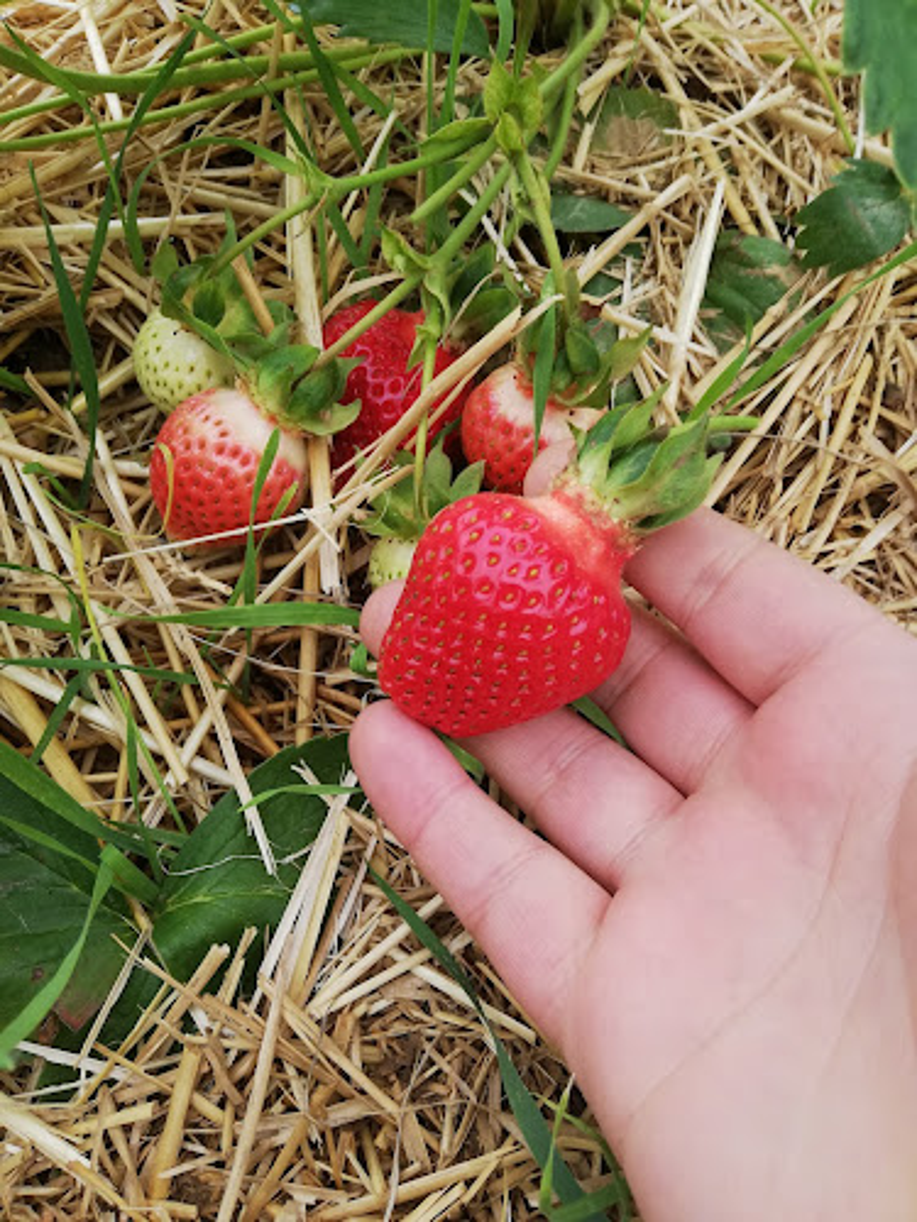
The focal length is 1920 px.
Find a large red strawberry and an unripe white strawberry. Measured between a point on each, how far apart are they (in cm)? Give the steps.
Large red strawberry: at (536, 580), depth: about 29.0 cm
Unripe white strawberry: at (177, 362), depth: about 33.1 cm
Difference in the image plane: about 7.1 cm
Depth difference = 33.1 - 29.0 = 4.1 cm
Distance = sqrt(difference in the image plane^2 + depth difference^2) = sqrt(7.1^2 + 4.1^2) = 8.2 cm
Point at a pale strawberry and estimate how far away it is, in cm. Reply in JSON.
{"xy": [223, 468], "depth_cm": 31.9}
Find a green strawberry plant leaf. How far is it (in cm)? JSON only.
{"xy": [233, 871], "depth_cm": 32.3}
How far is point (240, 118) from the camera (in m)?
0.36
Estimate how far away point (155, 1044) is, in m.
0.32
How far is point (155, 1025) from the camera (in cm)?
31.9
